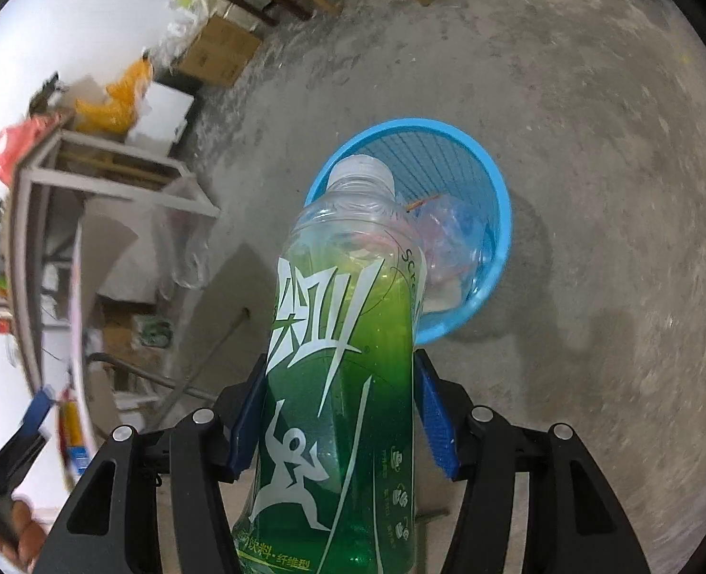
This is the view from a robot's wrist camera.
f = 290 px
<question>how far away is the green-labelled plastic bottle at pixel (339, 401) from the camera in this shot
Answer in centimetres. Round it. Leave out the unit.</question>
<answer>8</answer>
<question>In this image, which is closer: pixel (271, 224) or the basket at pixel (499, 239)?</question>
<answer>basket at pixel (499, 239)</answer>
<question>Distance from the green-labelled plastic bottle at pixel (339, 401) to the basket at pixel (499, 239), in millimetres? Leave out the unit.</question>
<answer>193</answer>
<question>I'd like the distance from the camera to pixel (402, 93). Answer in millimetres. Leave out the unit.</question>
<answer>520</answer>
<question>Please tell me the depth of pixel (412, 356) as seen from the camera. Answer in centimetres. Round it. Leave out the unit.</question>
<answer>10</answer>
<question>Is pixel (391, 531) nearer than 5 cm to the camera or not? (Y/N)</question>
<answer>N</answer>
